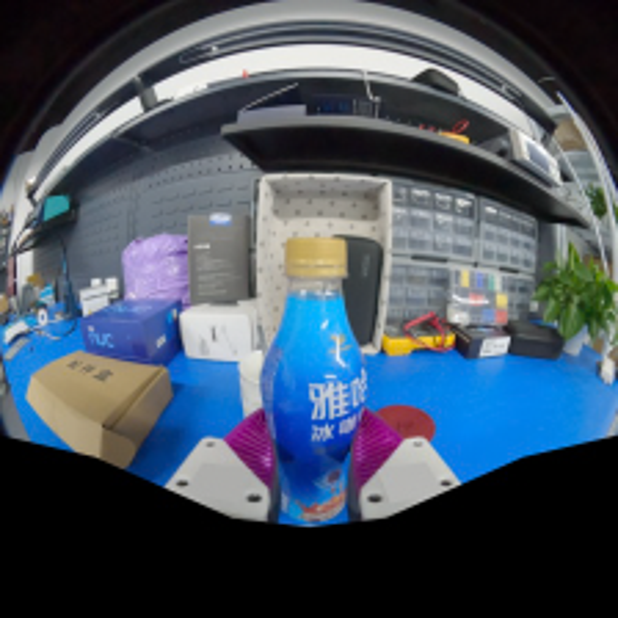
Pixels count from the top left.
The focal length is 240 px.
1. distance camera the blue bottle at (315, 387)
Approximately 0.093 m
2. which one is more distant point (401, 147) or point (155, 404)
Point (401, 147)
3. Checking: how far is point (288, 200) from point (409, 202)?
Approximately 0.279 m
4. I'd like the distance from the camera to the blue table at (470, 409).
Approximately 0.279 m
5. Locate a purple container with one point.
(158, 268)
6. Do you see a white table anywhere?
No
